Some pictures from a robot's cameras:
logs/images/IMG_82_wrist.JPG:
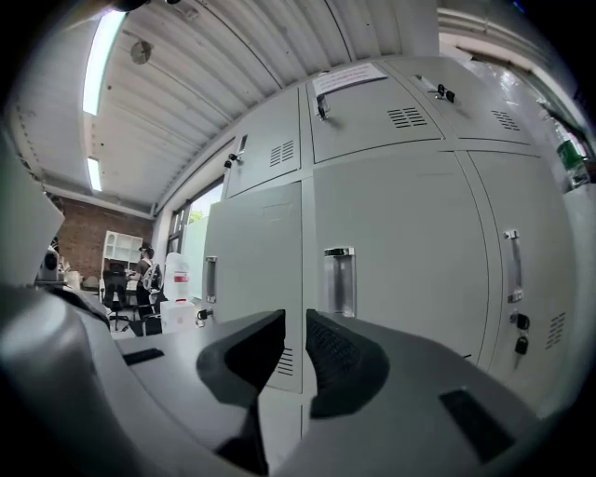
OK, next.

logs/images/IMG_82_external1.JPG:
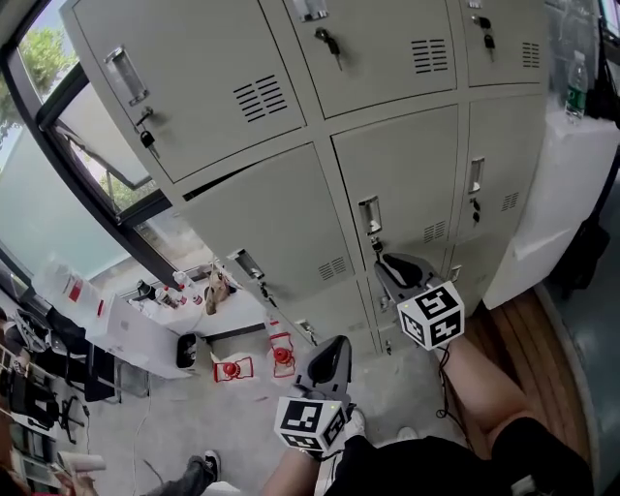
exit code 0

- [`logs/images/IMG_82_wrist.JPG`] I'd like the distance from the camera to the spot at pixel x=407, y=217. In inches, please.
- approximately 6.6 inches
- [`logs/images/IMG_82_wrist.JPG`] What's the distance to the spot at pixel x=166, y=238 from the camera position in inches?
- approximately 103.1 inches
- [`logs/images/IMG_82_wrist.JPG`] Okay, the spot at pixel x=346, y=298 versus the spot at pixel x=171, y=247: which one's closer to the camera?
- the spot at pixel x=346, y=298
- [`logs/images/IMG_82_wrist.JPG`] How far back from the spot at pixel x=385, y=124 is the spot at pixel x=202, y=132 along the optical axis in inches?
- approximately 46.4 inches
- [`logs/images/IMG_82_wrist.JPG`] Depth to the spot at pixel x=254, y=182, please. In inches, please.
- approximately 13.3 inches
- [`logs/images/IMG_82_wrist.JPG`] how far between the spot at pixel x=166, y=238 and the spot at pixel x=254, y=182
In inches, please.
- approximately 148.3 inches
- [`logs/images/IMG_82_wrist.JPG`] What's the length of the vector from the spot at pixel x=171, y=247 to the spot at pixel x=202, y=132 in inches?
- approximately 99.4 inches
